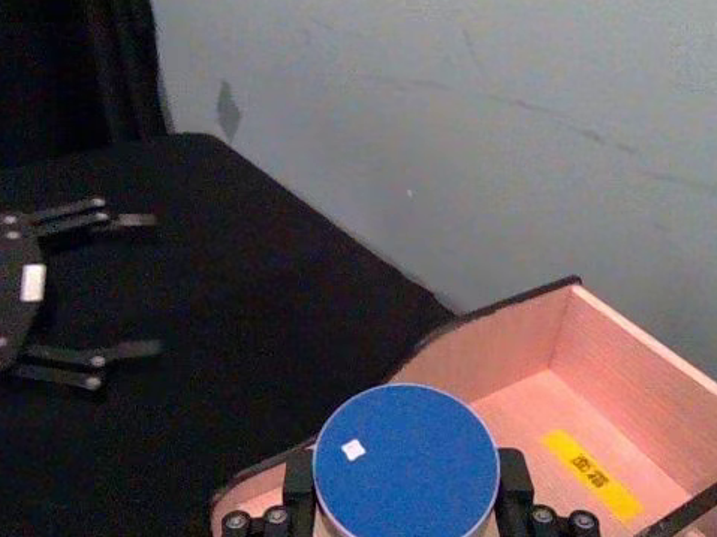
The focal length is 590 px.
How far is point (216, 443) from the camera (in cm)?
36.9
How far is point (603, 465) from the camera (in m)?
0.262
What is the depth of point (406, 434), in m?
0.153
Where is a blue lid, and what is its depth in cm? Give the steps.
Position in the image: (406, 458)
Opposite edges: (313, 469), (499, 469)
Apparent size = 499 - 313 = 186 px
Real size ~ 4.6 cm
Distance = focal length * real size / apparent size = 590 * 4.6 / 186 = 14.6 cm
